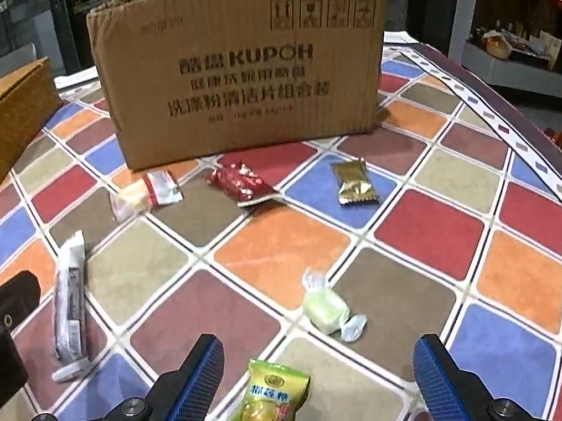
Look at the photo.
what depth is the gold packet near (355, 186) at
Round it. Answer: approx. 24 cm
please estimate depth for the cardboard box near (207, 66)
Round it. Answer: approx. 22 cm
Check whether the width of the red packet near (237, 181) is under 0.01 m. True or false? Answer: false
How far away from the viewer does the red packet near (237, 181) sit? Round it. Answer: approx. 24 cm
